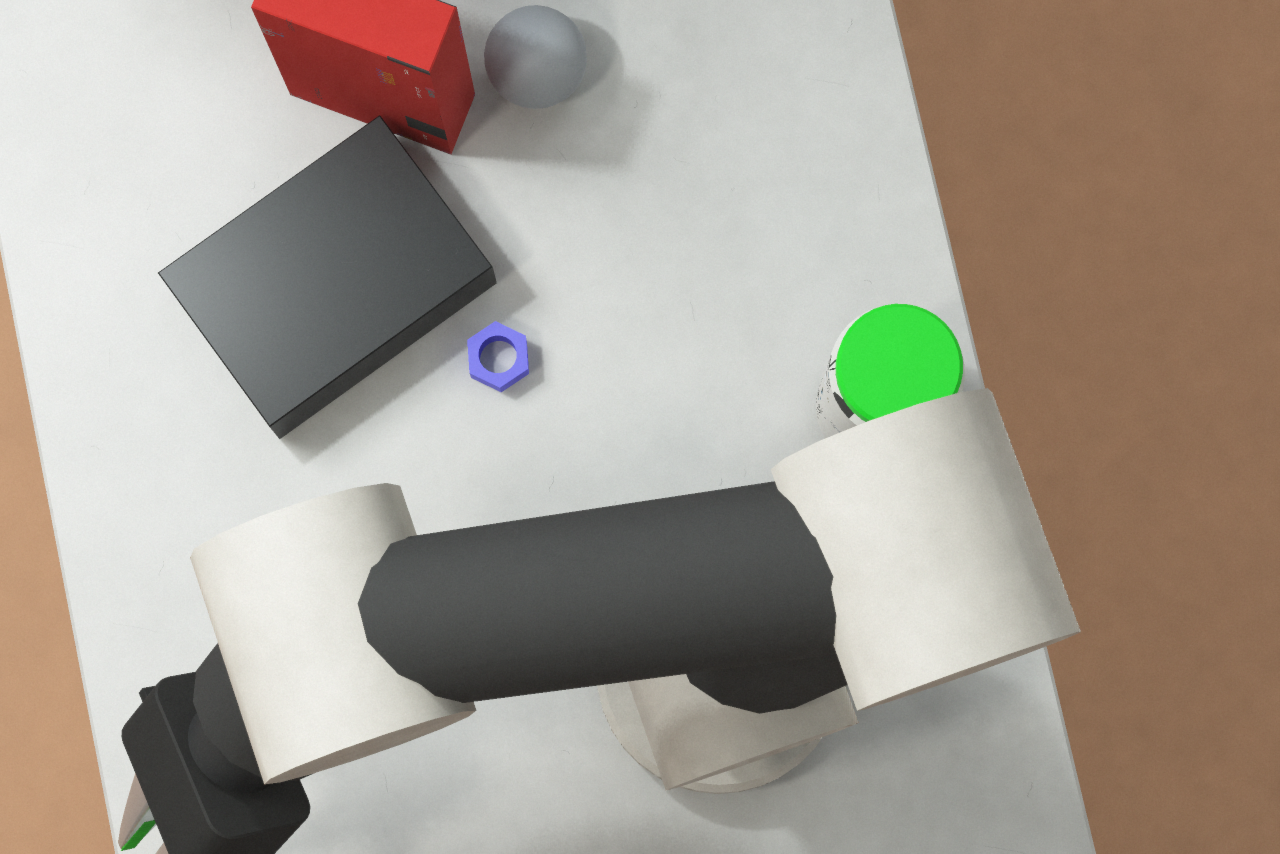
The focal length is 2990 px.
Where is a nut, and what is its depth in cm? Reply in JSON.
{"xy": [490, 337], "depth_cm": 163.7}
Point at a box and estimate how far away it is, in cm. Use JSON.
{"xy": [329, 276], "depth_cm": 161.0}
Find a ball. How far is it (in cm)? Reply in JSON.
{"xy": [535, 57], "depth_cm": 161.9}
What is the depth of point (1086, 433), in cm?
242.4
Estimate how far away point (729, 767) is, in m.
1.461
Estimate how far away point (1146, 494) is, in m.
2.417
